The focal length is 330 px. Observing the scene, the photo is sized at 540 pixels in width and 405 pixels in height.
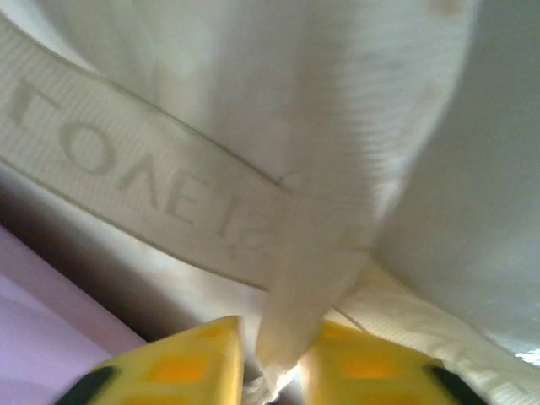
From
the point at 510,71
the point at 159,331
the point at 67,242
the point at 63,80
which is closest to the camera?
the point at 510,71

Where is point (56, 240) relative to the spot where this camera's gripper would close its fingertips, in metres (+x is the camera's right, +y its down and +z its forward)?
(-0.070, -0.024, 0.013)

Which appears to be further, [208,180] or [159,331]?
[159,331]

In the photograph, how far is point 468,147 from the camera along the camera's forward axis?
0.046 meters

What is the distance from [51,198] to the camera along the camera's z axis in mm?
90

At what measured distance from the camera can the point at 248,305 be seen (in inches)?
3.71

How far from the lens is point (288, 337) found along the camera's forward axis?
85 mm

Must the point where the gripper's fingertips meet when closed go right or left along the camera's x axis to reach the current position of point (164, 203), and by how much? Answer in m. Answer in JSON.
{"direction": "left", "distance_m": 0.022}

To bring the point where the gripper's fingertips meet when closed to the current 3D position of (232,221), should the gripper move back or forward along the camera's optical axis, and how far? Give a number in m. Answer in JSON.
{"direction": "back", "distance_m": 0.022}

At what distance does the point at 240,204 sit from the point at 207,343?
0.104 ft

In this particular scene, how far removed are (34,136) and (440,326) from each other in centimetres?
9.6

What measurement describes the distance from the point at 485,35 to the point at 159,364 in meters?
0.077

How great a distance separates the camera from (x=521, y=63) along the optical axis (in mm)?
37

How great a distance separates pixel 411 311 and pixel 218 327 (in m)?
0.047

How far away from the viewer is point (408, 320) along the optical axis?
0.080 m

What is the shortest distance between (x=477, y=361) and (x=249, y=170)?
7.4 centimetres

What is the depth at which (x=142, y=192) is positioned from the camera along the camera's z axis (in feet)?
0.220

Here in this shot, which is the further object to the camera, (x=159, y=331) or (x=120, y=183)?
(x=159, y=331)

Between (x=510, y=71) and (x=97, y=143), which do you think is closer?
(x=510, y=71)

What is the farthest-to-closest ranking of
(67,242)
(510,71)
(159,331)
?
(159,331)
(67,242)
(510,71)

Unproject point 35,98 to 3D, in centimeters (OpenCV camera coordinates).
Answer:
(-4.1, -1.9, 5.8)

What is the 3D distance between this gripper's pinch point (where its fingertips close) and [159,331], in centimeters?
6.0

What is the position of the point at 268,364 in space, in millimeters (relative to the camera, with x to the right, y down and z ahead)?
(0, 44, 91)

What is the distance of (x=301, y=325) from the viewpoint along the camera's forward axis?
83 mm

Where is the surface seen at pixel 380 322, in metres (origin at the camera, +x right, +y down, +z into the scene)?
(0.028, 0.029, 0.083)

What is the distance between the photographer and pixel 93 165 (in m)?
0.064

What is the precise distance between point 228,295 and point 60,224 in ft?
0.179
